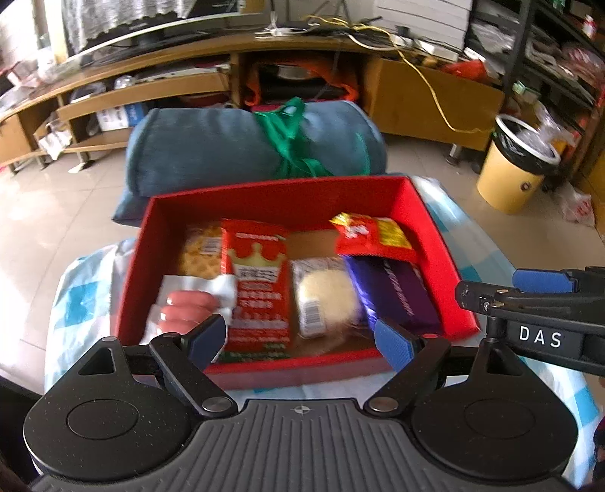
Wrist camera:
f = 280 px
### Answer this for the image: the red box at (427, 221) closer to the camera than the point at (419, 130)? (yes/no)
Yes.

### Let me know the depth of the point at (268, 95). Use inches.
29.0 in.

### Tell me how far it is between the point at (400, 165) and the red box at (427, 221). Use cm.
73.1 cm.

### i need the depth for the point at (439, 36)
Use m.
0.743 m.

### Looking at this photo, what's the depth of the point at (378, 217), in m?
0.323 m.

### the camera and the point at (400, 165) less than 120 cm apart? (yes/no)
Yes.

